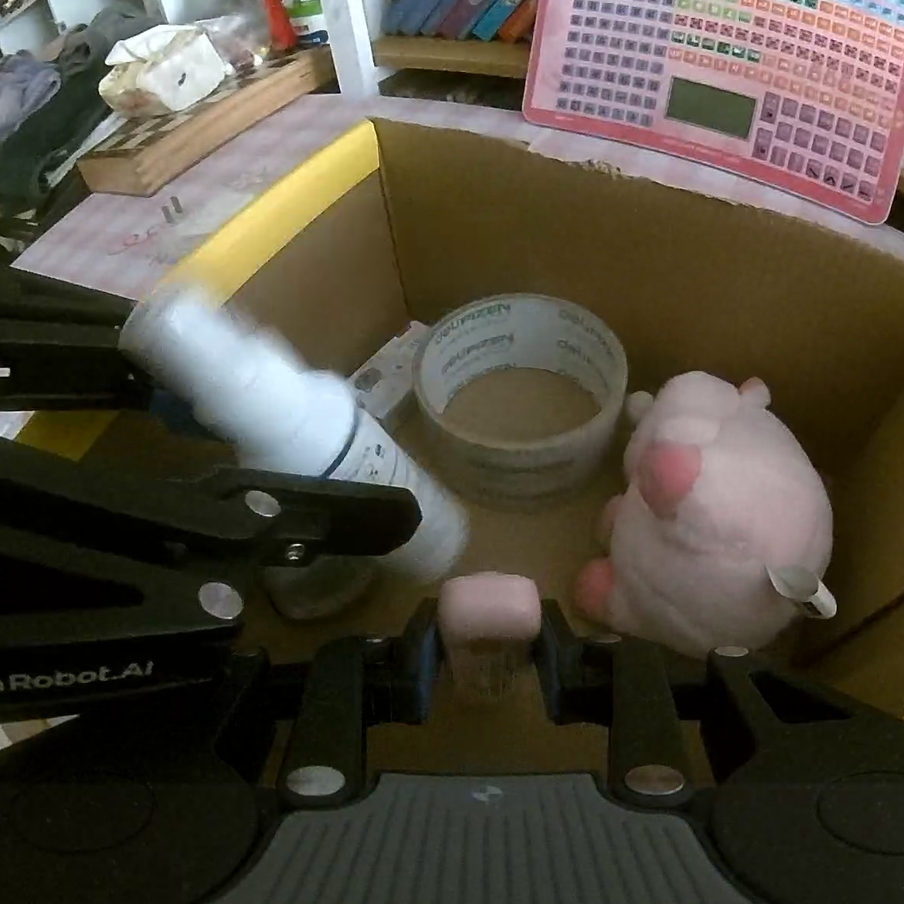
[request] First claim: the tape roll at (518, 329) is nearer the camera than the pink plush pig at (724, 500). Second claim: the pink plush pig at (724, 500) is nearer the camera than the tape roll at (518, 329). Which is true, the second claim or the first claim?
[reply] The second claim.
[request] A person stands opposite the camera, facing it. Is 'reach left from the pink plush pig at (724, 500)' the right advice for getting the tape roll at (518, 329)?
[reply] No.
[request] If a function returns true when its first argument is farther from the camera, does `check(the tape roll at (518, 329), the pink plush pig at (724, 500))` return true?
[reply] Yes.
[request] To widen the gap between the tape roll at (518, 329) and the pink plush pig at (724, 500) by moving only the pink plush pig at (724, 500), should it be shoved left or right in the image?
[reply] Right.
